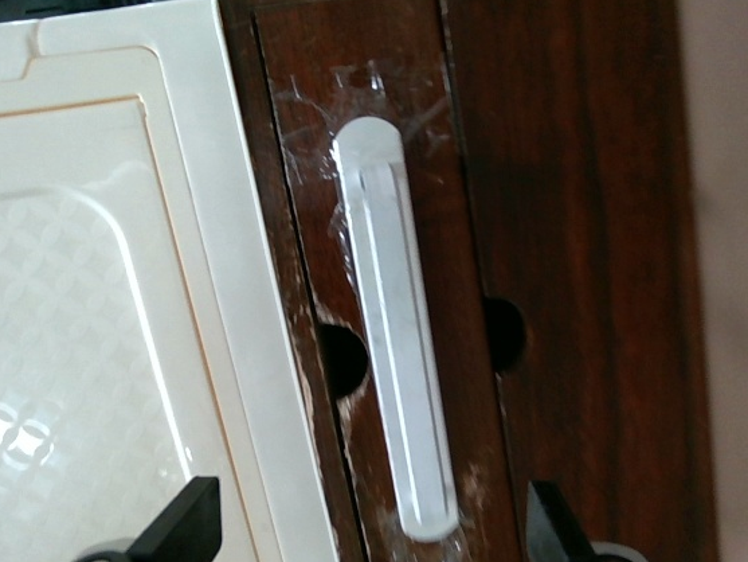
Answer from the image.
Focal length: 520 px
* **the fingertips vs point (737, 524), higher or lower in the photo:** higher
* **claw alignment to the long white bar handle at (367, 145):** left: 0.005 m, then up: 0.105 m
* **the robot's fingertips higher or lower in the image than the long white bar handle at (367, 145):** lower
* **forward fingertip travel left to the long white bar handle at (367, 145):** 0.085 m
